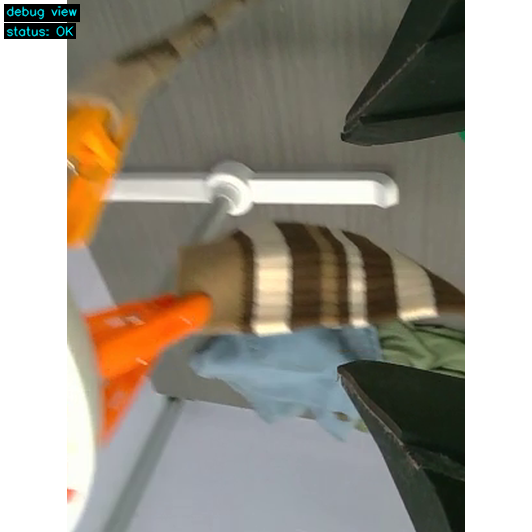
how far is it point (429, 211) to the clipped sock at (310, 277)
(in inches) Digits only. 14.7
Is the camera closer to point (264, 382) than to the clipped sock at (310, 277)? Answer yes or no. no
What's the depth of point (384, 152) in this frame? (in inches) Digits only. 20.0
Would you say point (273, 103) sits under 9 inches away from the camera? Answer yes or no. no
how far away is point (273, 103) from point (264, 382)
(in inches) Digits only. 16.2
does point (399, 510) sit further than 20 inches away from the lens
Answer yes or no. yes
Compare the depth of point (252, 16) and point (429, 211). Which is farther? point (429, 211)
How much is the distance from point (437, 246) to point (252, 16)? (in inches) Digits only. 12.4
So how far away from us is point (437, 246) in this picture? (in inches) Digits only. 22.4
